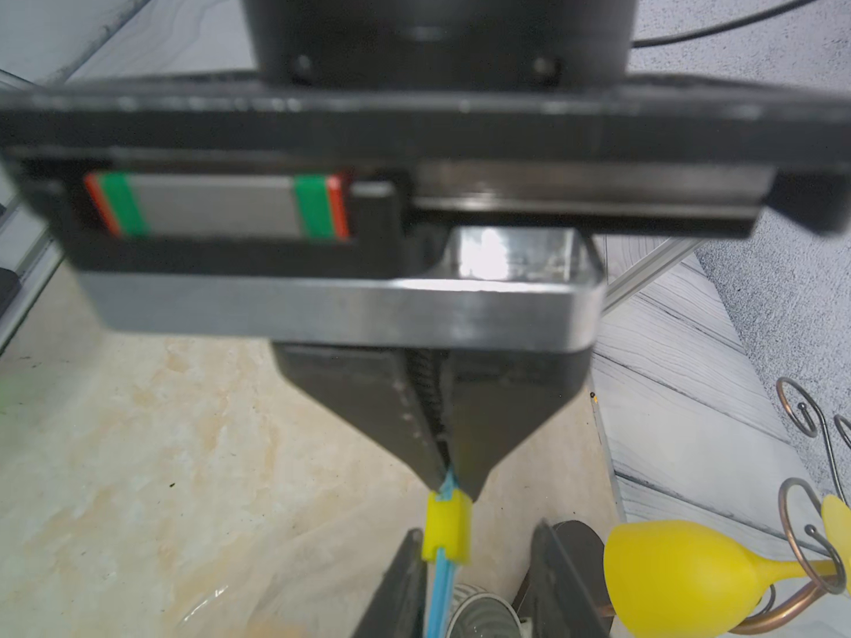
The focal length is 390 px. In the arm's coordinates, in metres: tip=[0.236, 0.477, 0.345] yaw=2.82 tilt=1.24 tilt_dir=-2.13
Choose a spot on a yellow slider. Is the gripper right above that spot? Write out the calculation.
Yellow slider: at (446, 526)
Spot straight below the gripper: (244, 621)
Error right in the picture ≈ -0.011 m (as if seen from straight overhead; perspective puts the point's pixel right of the landing spot)
Error up in the picture ≈ 0.001 m
Picture right, in the arm's axes = (cos(yaw), sin(yaw)) = (cos(2.82), sin(2.82)) = (-0.949, 0.316)
Picture up, in the arm's axes = (-sin(yaw), cos(yaw)) = (-0.316, -0.949)
Move = error right × picture right + error up × picture up = -0.011 × (-0.949, 0.316) + 0.001 × (-0.316, -0.949) = (0.010, -0.004) m
Target = tip + move = (0.236, 0.477) + (0.010, -0.004) = (0.246, 0.473) m
Distance to move = √(0.010² + (-0.004)²) = 0.011 m
Lined up (within 0.02 m)? 0.011 < 0.02, so yes
